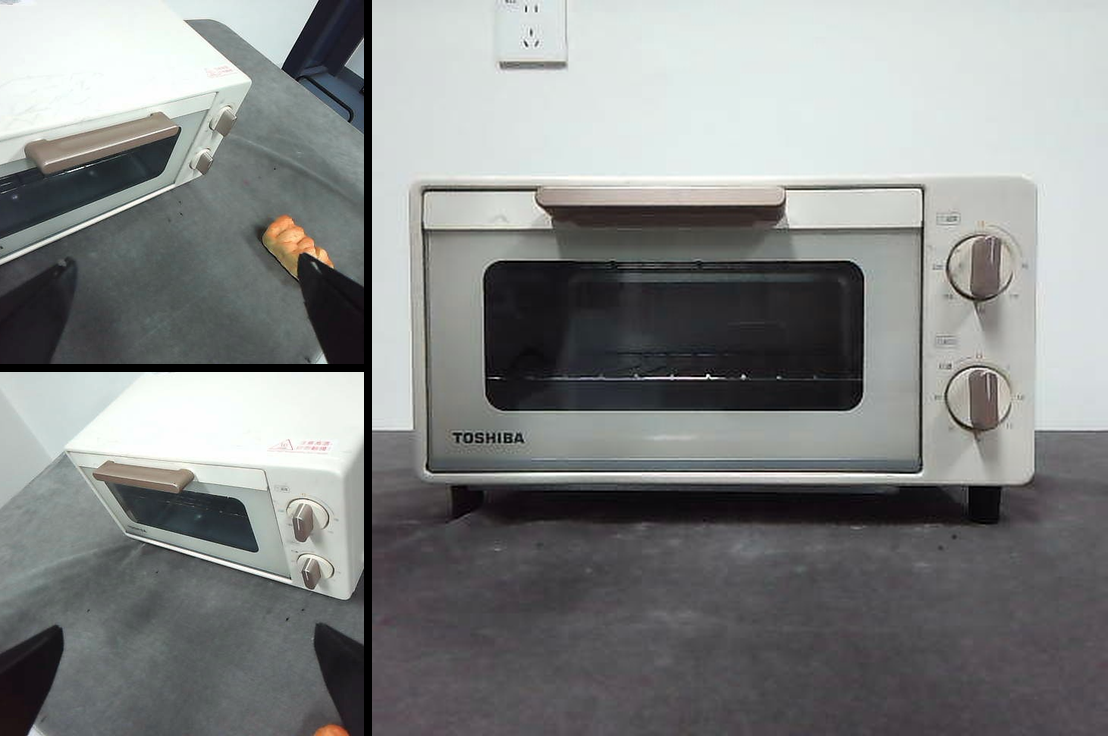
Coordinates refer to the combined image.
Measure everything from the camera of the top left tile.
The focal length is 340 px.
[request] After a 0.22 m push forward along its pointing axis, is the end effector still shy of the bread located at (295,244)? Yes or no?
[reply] Yes
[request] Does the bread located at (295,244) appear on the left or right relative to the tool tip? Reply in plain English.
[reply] For the bread located at (295,244), it's right.
